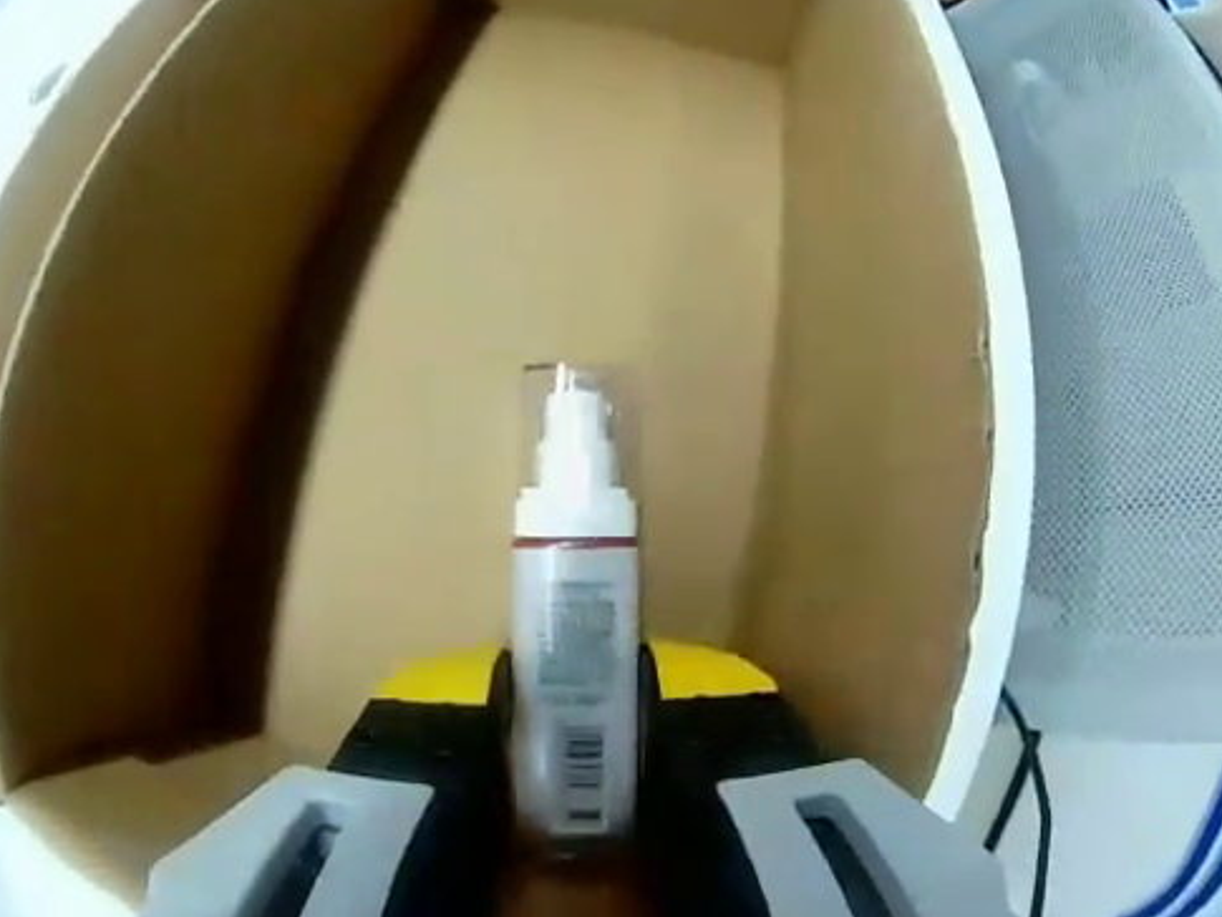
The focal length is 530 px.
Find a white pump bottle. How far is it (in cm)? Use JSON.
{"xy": [575, 618], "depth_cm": 10.4}
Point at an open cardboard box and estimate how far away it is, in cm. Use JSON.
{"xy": [129, 341], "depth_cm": 8.0}
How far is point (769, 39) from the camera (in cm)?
16.7
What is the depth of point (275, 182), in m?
0.117
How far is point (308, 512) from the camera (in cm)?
13.2
